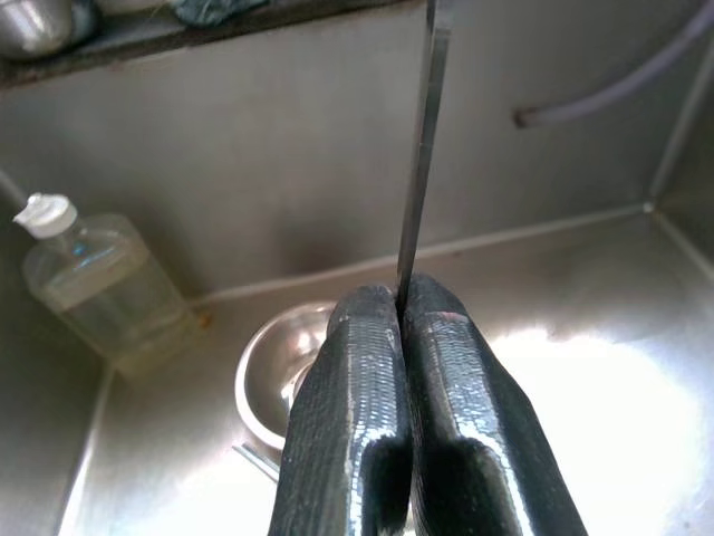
(1) Give an estimate of the distance between the small bowl at (275, 374) and pixel (300, 48). A rough figure will do.
Solution: 23 cm
(2) Please tell me the depth of pixel (153, 372) as seen from the camera. A rough figure will do.
Solution: 38 cm
(3) I want to know how far pixel (248, 91) is from pixel (315, 166). A rough figure will do.
Solution: 7 cm
(4) Range to the small bowl at (275, 374)? A rough figure will do.
Solution: 34 cm
